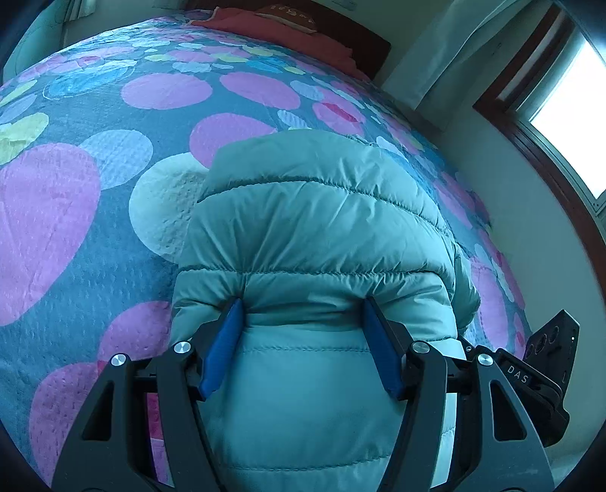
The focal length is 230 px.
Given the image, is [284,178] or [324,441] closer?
[324,441]

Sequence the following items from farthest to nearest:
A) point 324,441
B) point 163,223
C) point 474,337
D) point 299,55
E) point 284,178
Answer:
point 299,55 > point 474,337 > point 163,223 > point 284,178 > point 324,441

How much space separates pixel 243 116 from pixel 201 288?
0.801ft

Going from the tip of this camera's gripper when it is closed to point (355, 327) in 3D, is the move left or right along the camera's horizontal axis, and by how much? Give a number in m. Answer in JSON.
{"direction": "right", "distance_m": 0.026}

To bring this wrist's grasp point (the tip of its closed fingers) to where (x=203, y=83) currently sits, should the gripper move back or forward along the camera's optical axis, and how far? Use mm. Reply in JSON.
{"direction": "forward", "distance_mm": 143}

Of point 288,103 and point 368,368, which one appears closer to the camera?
point 368,368

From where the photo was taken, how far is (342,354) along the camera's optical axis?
99mm

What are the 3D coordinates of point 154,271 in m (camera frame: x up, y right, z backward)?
(-0.016, -0.091, -0.121)

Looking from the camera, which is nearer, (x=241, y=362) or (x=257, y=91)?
(x=241, y=362)

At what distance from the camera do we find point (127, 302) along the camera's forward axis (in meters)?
0.103

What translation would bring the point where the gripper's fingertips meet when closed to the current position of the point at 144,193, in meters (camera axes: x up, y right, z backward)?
(0.074, -0.120, -0.012)

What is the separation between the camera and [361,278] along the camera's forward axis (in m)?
0.110

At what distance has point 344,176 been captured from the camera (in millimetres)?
124

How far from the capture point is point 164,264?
12.6cm

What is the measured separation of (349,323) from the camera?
0.110 m

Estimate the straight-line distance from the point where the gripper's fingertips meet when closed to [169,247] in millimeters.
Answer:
94

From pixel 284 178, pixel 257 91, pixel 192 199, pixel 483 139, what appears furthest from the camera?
pixel 483 139

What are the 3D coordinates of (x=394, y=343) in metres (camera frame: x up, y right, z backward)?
(-0.036, 0.033, -0.077)

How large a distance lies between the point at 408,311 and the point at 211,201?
4.70 inches

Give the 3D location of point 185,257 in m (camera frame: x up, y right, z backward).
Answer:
(-0.006, -0.063, -0.114)

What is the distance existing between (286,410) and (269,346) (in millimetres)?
32

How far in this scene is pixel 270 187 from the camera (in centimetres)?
11.6

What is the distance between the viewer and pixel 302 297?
0.106m

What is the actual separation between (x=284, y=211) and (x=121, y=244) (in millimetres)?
108

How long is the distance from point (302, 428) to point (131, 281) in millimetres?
120

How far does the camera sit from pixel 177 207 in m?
0.152

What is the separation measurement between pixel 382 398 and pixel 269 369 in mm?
52
